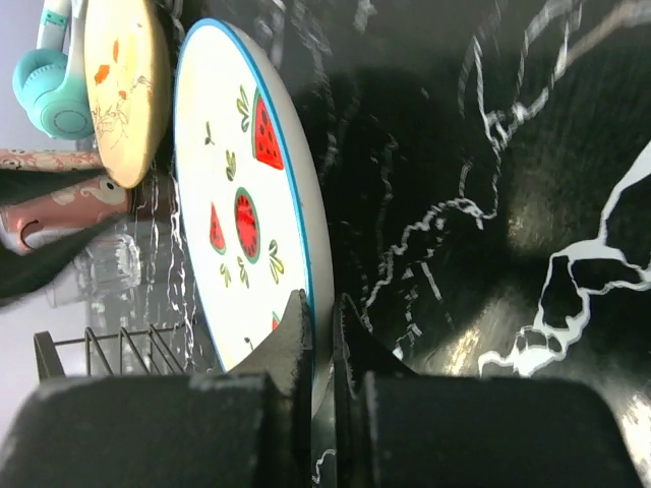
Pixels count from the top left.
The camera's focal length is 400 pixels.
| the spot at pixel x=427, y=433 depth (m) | 0.032 |
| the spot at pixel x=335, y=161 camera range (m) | 0.209 |
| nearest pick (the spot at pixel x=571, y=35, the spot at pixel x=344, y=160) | spot at pixel x=571, y=35 |
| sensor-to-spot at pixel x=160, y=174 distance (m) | 0.388 |
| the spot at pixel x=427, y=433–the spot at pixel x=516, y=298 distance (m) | 0.132 |
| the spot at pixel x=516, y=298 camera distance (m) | 0.149 |
